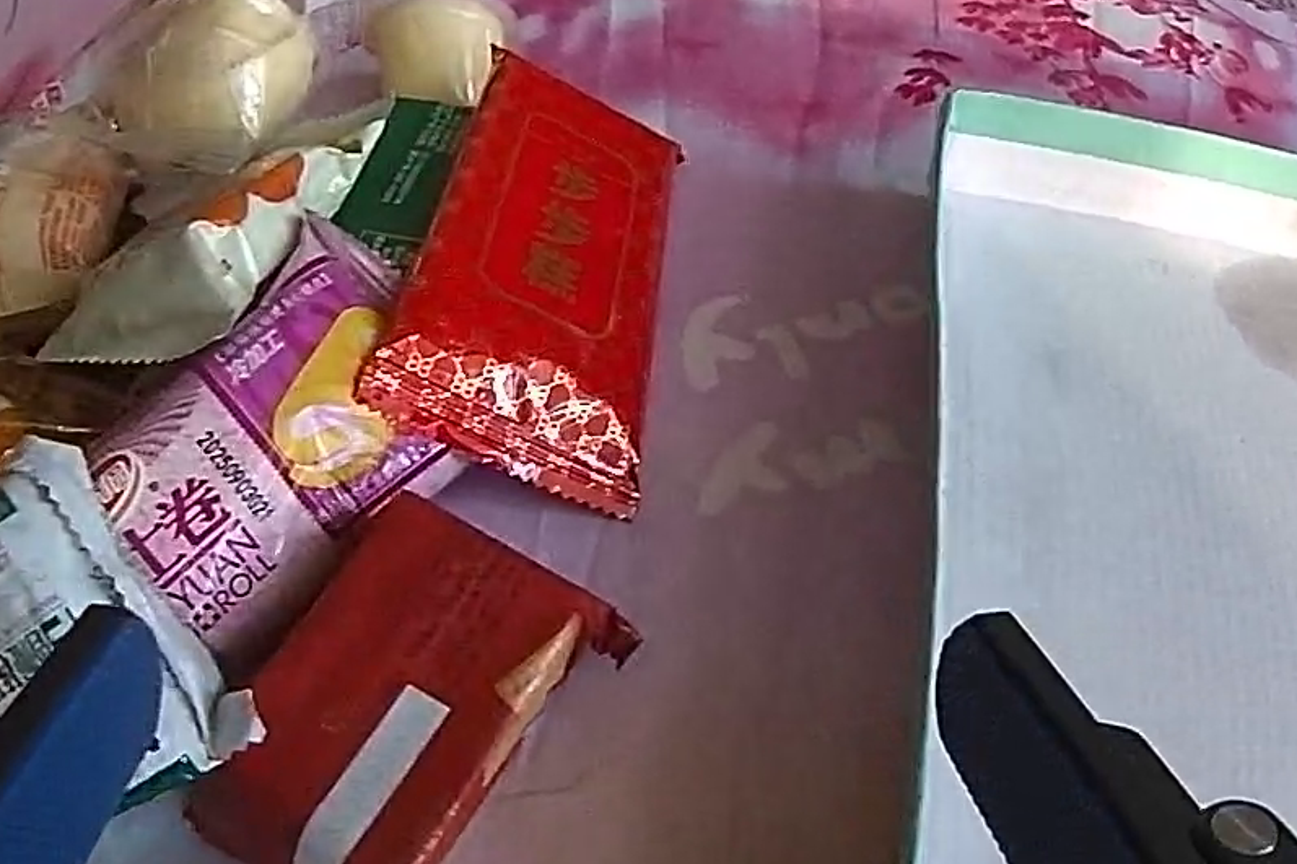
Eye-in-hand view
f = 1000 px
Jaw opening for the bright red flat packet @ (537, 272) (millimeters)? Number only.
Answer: 53
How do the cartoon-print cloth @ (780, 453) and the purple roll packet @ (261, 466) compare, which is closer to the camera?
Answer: purple roll packet
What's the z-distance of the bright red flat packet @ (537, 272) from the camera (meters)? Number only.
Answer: 0.210
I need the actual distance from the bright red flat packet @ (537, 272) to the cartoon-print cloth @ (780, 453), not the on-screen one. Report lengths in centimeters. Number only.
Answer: 6.3
